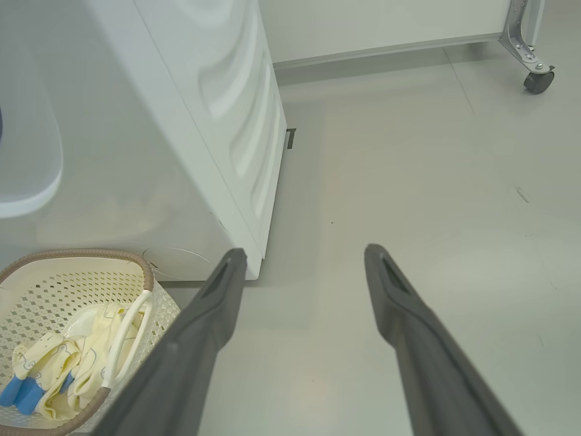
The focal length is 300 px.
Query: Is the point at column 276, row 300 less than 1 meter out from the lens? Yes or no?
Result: Yes
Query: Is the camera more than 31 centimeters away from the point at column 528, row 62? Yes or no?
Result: Yes
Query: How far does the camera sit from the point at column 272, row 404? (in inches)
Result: ~15.8 inches
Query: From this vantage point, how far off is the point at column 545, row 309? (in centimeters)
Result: ~39.4 centimeters
